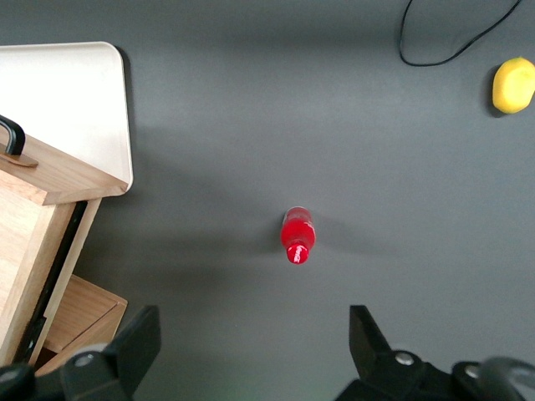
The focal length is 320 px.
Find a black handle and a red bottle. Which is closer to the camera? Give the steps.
Black handle: pixel (17, 138), depth ≈ 33.0 cm
Red bottle: pixel (298, 234), depth ≈ 44.1 cm
Depths: 33.0 < 44.1
Answer: black handle
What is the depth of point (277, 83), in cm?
55.2
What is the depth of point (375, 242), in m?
0.588
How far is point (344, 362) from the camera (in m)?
0.632
